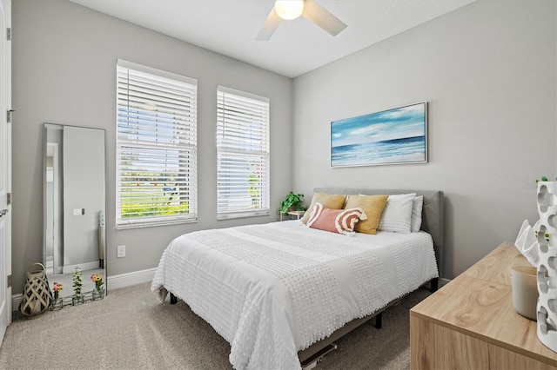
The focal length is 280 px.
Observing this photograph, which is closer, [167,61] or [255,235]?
[255,235]

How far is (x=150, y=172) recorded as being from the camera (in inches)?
124

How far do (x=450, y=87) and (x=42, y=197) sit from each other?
405cm

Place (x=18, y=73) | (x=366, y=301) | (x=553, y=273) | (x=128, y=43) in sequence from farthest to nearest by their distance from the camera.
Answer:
1. (x=128, y=43)
2. (x=18, y=73)
3. (x=366, y=301)
4. (x=553, y=273)

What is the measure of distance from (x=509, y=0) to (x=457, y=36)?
17.0 inches

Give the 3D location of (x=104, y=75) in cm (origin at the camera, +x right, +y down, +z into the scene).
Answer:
(-179, -114, 285)

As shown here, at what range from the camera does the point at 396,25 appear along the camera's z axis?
9.85 ft

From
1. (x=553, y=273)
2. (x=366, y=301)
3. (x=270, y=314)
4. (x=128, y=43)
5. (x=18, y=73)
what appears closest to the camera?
(x=553, y=273)

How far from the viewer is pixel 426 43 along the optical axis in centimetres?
296

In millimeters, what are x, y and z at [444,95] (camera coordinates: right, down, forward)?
(1701, -915, 2832)

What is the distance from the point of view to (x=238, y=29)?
3.09 m

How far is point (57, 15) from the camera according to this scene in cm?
259

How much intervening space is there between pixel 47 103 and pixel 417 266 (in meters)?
3.61

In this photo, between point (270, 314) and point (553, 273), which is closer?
point (553, 273)

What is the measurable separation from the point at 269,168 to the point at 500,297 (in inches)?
133

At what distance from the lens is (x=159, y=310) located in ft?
7.84

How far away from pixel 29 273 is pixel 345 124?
3660 millimetres

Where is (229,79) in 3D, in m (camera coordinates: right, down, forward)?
(-0.67, -1.44, 3.77)

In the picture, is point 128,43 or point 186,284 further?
point 128,43

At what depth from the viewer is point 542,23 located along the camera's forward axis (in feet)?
7.45

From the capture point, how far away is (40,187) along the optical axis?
8.23 ft

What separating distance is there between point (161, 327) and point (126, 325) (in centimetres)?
29

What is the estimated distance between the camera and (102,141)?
2.80m
